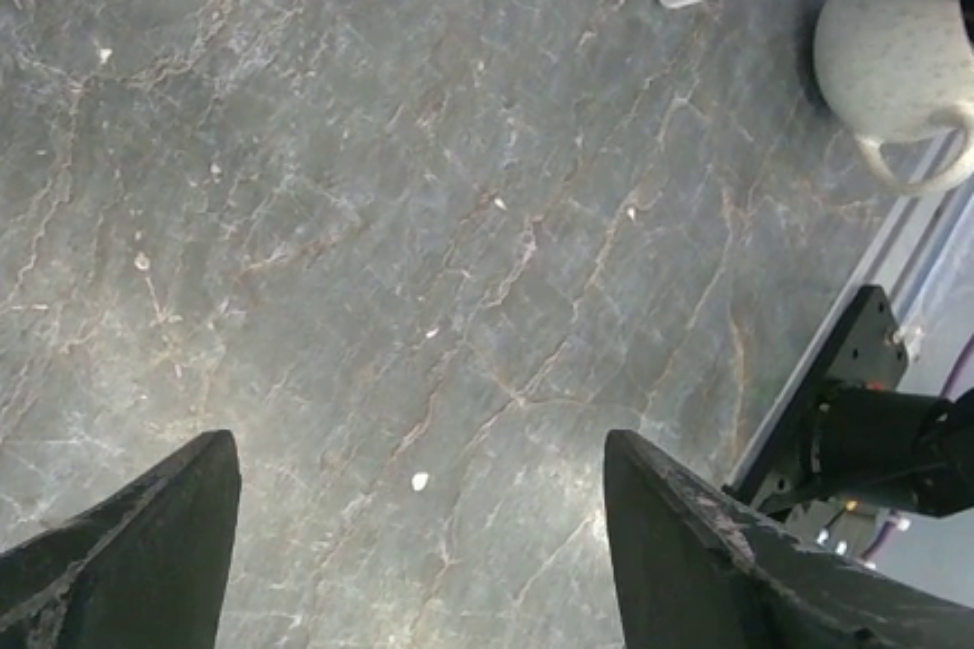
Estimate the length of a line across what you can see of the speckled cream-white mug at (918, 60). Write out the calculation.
Actual size ≈ 8.4 cm
Opposite edges: (857, 141), (959, 8)
Size in pixels = √((959 − 857)² + (141 − 8)²) = 168 px
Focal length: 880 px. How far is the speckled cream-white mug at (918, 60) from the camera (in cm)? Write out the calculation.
Distance = focal length × actual size ÷ size in pixels = 880 × 8.4 ÷ 168 = 44.0 cm
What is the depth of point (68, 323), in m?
0.245
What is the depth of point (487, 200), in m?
0.339
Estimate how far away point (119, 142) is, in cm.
25.1
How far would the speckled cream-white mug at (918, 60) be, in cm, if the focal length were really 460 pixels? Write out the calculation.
Distance = focal length × actual size ÷ size in pixels = 460 × 8.4 ÷ 168 = 23.0 cm
